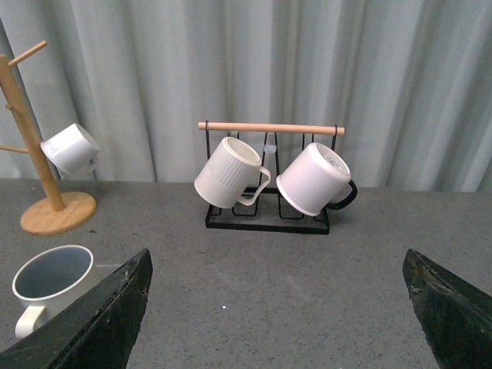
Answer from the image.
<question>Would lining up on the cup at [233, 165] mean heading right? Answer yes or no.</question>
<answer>No.</answer>
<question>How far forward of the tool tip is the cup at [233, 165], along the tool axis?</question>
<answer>Around 0.35 m forward.</answer>
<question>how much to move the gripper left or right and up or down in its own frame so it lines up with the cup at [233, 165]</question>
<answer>It's 0.03 m left and 0.14 m down.</answer>
